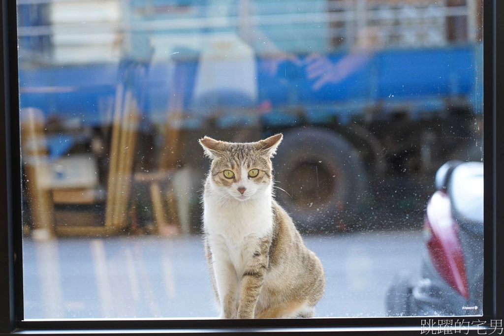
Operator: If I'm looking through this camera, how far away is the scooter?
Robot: 2.78 m from the camera.
